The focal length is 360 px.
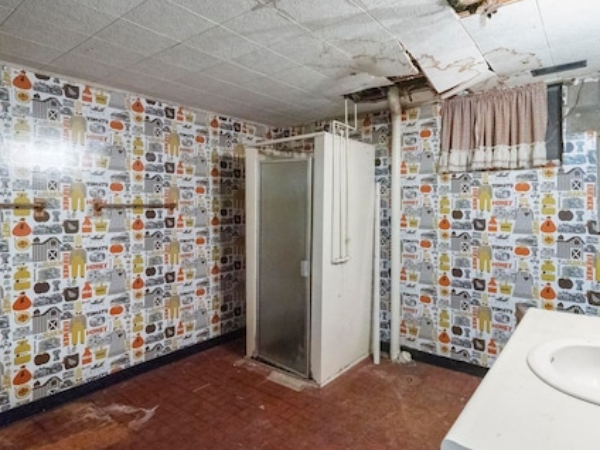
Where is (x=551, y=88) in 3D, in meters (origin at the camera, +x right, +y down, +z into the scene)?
(1.83, -1.00, 2.46)

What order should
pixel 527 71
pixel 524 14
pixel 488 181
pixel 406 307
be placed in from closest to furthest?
pixel 524 14
pixel 527 71
pixel 488 181
pixel 406 307

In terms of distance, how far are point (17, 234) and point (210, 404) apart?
170 centimetres

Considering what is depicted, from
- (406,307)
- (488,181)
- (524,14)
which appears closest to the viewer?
(524,14)

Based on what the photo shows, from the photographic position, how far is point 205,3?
1.59m

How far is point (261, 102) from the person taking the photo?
312 cm

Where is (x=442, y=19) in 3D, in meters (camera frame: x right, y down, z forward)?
(0.69, -1.00, 1.65)

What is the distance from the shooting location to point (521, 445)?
2.70 ft

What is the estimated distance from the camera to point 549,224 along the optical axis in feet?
8.29

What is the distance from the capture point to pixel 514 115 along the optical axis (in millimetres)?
2579

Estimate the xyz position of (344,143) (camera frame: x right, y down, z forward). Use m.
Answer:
(0.37, -0.67, 2.87)

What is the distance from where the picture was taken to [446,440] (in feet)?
2.77

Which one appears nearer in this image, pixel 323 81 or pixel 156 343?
pixel 323 81

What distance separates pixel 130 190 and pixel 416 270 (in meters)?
2.47

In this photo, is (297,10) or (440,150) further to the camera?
(440,150)

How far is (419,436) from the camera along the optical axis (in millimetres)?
2209

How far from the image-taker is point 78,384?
2787 mm

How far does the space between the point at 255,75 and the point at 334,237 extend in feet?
4.34

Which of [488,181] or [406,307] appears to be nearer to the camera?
[488,181]

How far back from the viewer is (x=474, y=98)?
2.76 meters

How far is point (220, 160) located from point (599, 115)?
310cm

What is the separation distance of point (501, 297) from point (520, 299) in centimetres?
13

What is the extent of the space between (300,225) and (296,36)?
1438 mm
